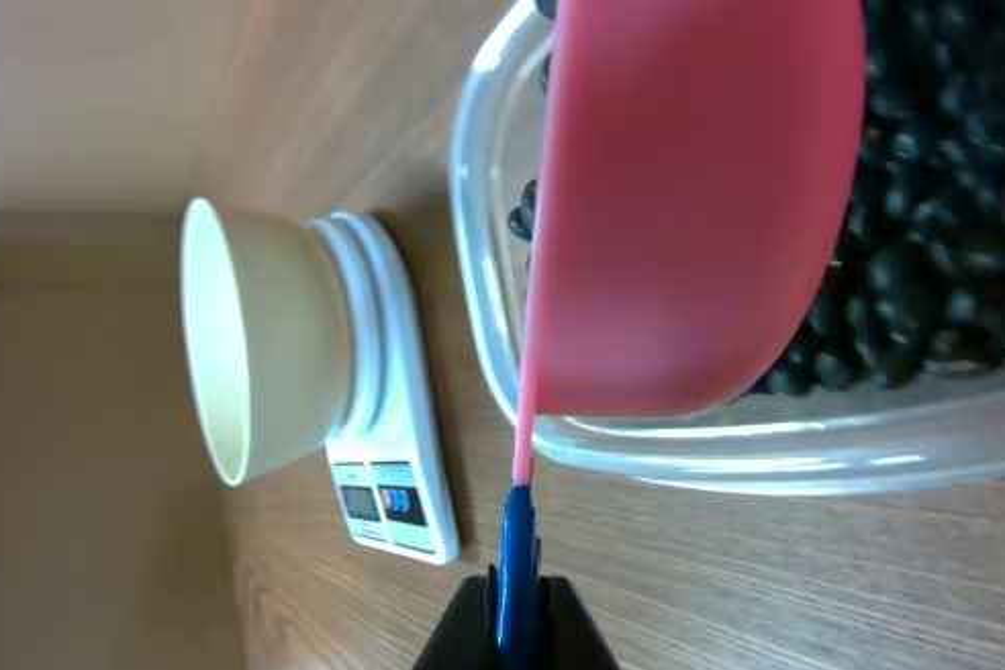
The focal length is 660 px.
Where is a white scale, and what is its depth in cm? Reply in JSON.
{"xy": [385, 452], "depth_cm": 39.7}
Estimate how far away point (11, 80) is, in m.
0.645
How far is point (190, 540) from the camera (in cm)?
104.6
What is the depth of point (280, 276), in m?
0.337
